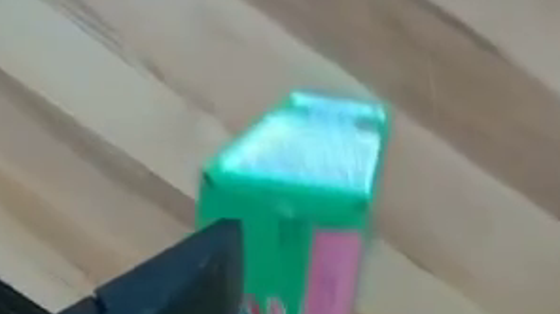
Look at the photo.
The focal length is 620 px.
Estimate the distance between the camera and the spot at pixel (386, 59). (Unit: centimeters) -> It's roughly 25 cm from the lens.
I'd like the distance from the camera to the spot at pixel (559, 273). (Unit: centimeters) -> Around 25 cm.
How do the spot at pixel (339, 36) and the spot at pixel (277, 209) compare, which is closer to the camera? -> the spot at pixel (277, 209)
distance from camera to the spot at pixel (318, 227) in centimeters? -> Around 14 cm.
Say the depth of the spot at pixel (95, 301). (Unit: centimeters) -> 8 cm from the camera.
